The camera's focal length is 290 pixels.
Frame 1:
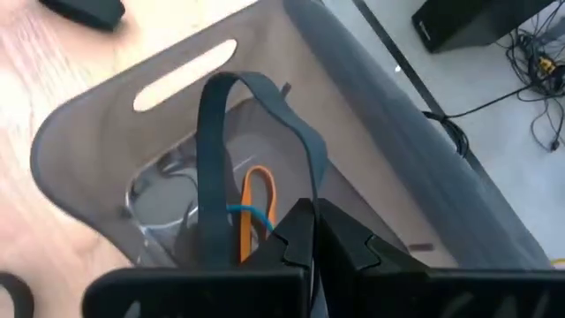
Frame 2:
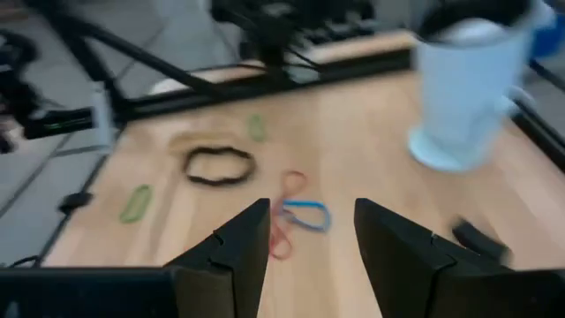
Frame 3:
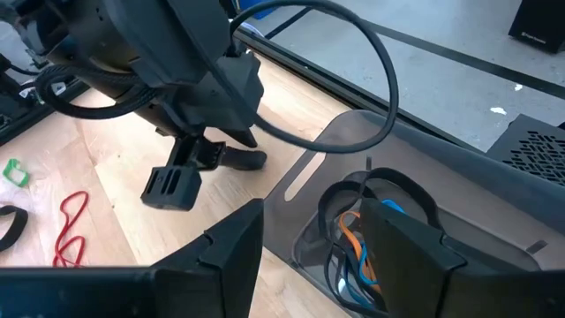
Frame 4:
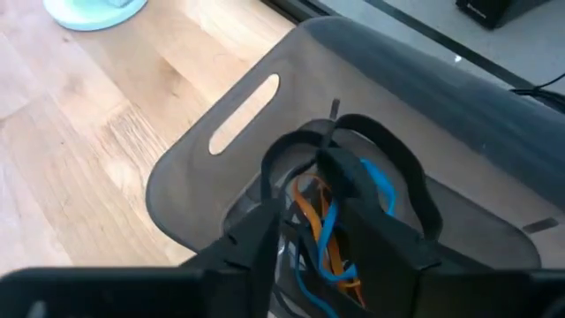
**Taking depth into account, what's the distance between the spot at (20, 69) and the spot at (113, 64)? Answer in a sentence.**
My estimate is 85 mm.

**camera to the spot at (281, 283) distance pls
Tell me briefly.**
Looks like 161 mm.

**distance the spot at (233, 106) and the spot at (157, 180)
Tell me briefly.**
About 50 mm, straight-line.

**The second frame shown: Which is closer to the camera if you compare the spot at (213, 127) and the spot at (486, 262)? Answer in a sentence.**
That would be the spot at (486, 262).

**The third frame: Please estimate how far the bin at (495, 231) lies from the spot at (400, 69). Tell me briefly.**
Approximately 1483 mm.

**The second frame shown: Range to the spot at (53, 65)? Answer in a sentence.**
It's about 3296 mm away.

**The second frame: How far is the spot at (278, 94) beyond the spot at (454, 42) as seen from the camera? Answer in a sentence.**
I'd say 341 mm.

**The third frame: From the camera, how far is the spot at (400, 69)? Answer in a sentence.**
I'd estimate 1531 mm.

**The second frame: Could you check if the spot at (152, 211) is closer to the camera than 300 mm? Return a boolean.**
False

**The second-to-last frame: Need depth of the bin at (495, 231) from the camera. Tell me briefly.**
Around 232 mm.

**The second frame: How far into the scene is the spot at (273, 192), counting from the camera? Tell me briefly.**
Maybe 422 mm.

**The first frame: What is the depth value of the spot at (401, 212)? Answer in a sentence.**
I'd say 205 mm.

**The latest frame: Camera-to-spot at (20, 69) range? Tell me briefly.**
Around 256 mm.

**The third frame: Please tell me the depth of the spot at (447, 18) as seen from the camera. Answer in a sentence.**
It's 1661 mm away.

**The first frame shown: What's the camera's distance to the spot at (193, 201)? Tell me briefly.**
Roughly 172 mm from the viewpoint.

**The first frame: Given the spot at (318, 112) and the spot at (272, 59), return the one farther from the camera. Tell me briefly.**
The spot at (318, 112), by depth.

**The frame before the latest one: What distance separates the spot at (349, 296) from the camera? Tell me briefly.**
209 mm, roughly.

